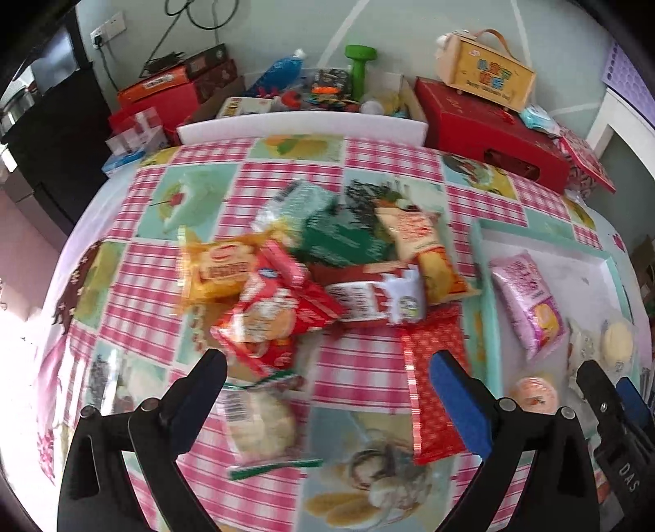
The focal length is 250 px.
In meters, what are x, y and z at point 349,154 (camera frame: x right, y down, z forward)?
(0.029, -0.159, 0.285)

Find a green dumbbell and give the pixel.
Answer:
(360, 66)

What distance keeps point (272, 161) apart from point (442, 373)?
0.287 meters

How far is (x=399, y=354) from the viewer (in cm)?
18.9

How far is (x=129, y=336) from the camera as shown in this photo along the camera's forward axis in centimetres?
19.2

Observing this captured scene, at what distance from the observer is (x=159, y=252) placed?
236 millimetres

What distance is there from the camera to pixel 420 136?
307 mm

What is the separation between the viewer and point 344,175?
27.1 cm

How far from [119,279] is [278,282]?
0.727 ft

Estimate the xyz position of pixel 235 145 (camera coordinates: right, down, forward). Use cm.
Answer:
(-12.5, -18.7, 29.4)

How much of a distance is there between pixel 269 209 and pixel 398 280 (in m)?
0.136

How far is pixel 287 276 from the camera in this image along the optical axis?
16.3cm

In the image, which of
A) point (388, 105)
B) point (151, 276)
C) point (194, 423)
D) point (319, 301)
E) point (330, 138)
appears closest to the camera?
point (194, 423)

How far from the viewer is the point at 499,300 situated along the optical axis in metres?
0.203

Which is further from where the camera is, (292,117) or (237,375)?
(292,117)

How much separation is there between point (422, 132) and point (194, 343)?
0.389 m

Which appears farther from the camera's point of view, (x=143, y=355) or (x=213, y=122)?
(x=213, y=122)

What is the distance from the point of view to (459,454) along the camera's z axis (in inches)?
5.73
